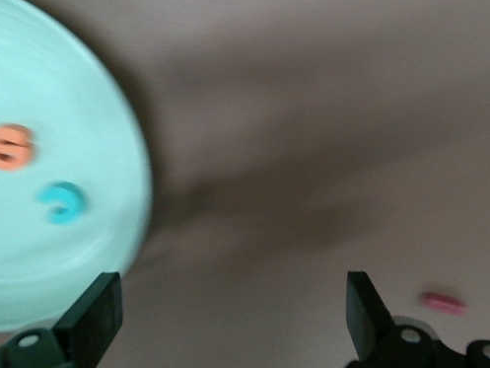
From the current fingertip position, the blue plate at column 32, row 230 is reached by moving 5 inches left, 0 inches up and 2 inches forward.
